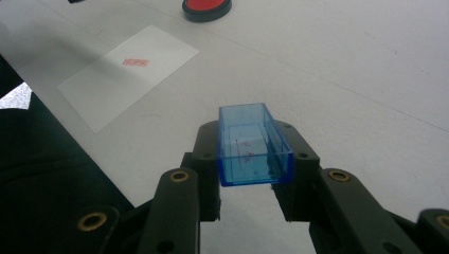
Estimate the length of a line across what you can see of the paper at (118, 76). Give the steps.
Actual span ≈ 14.5 cm
Edges: (76, 110), (170, 36)
Span in pixels = √((170 - 76)² + (110 - 36)²) = 120 px
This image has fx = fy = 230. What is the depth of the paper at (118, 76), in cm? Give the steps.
Distance from the camera = focal length × actual span / span in pixels = 230 × 14.5 / 120 = 27.8 cm
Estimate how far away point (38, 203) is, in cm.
19.3
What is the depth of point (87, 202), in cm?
20.0
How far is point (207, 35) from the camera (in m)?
0.292
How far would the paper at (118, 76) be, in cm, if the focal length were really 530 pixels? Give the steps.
Distance from the camera = focal length × actual span / span in pixels = 530 × 14.5 / 120 = 64.0 cm
